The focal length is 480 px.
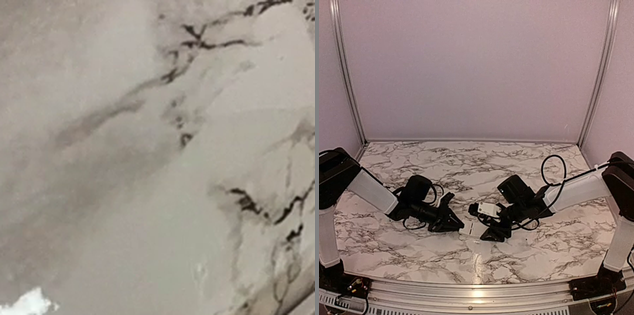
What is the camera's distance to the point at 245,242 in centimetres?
8.3

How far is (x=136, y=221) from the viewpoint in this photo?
6.4 centimetres

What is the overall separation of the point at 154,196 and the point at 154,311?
0.67 inches

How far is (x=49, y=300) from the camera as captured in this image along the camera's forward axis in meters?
0.055

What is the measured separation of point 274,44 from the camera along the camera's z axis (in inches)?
3.32

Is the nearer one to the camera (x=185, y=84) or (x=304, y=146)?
(x=185, y=84)

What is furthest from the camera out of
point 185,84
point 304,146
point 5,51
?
point 304,146

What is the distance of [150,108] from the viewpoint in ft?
0.211

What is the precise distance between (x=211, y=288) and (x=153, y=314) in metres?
0.014

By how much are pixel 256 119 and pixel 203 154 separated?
0.015 meters

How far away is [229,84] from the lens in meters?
0.076

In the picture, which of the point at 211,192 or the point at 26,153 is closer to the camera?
the point at 26,153

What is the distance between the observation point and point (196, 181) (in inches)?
2.86

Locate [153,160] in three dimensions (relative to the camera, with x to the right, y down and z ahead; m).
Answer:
(-0.001, 0.000, 0.066)

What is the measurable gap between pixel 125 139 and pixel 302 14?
51 millimetres

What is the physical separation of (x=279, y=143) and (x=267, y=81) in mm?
13

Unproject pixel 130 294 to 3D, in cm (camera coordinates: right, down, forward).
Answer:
(-0.4, 1.9, 6.4)

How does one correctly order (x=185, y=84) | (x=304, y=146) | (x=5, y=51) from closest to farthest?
1. (x=5, y=51)
2. (x=185, y=84)
3. (x=304, y=146)

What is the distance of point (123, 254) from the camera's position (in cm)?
6.3

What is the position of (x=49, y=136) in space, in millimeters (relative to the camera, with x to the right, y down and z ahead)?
(-12, -3, 54)

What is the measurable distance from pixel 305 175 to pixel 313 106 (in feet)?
0.049

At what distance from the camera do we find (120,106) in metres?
0.061

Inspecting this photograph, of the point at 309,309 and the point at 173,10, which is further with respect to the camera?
the point at 309,309
